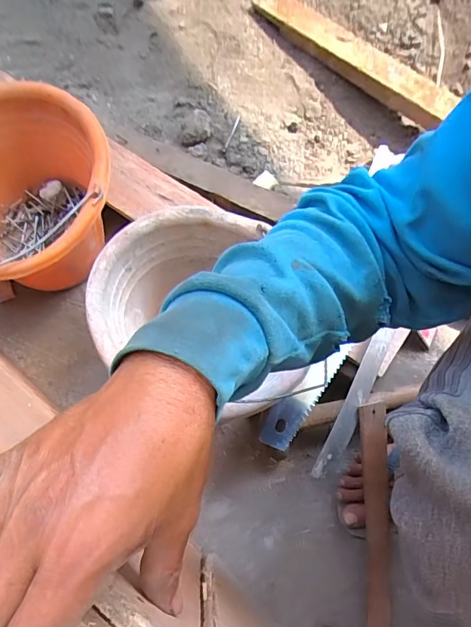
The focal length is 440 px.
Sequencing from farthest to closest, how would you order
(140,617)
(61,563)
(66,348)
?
(66,348) > (140,617) > (61,563)

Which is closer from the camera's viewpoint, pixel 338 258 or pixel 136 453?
pixel 136 453

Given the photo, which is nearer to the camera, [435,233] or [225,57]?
[435,233]

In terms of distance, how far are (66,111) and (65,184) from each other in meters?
0.114

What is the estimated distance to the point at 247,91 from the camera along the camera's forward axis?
831 millimetres

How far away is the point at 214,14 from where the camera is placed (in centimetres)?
85.7

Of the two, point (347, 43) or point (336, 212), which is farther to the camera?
point (347, 43)

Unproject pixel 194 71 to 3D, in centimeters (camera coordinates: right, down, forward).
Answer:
(-7.0, -40.1, 83.7)

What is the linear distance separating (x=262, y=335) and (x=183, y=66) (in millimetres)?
752

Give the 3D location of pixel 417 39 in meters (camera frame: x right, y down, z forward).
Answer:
(0.307, -0.449, 0.838)

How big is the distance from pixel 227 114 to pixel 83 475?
0.759 m

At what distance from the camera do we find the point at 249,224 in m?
0.539

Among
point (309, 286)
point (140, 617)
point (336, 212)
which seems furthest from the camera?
point (336, 212)

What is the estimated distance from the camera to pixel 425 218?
28.0 centimetres

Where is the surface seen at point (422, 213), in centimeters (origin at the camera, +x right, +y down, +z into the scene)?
(11.2, -5.7, 28.1)

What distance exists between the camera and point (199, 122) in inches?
30.28

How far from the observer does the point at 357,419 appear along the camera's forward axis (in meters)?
0.547

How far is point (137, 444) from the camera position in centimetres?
17.3

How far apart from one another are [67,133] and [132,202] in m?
0.116

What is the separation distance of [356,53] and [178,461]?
81.9cm

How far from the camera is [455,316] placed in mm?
331

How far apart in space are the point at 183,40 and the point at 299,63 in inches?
7.98

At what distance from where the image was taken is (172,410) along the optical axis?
0.598 ft
